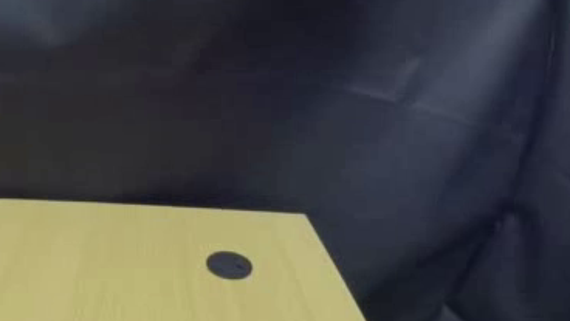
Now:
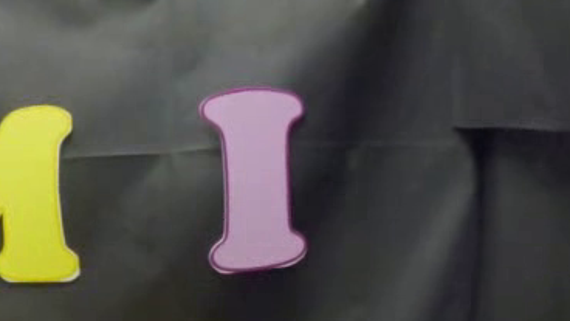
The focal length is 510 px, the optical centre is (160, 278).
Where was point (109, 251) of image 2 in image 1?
out of view
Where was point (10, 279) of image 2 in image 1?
out of view
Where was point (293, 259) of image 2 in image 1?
out of view
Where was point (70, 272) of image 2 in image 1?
out of view
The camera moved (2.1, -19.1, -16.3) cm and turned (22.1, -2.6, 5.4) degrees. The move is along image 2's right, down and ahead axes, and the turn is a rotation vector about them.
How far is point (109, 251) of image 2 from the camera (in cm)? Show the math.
In image 1: out of view, so can't triangulate
Depth: about 74.3 cm
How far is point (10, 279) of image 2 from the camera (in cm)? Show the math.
In image 1: out of view, so can't triangulate
Depth: about 76.8 cm
